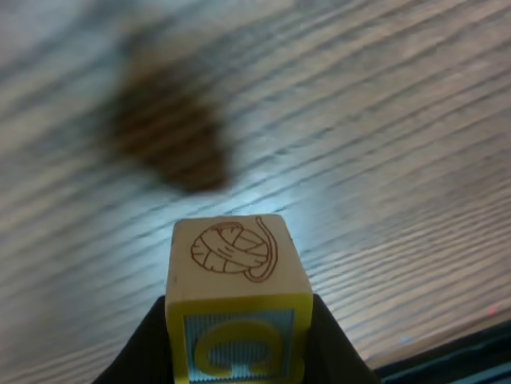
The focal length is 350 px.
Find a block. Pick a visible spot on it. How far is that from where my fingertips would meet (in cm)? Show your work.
Where the fingertips would meet: at (229, 315), depth ~ 9.5 cm
Block: at (237, 291), depth ~ 6.9 cm
Forward = object depth - fingertip depth = 6.9 - 9.5 = -2.6 cm
Right of the fingertips ~ 0.2 cm
Down from the fingertips ~ -1.4 cm
Total distance = sqrt(forward**2 + right**2 + down**2) = sqrt((-2.6)**2 + 0.2**2 + (-1.4)**2) = 3.0 cm
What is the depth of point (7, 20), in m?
0.095
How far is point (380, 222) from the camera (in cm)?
14.6
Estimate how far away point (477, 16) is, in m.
0.116
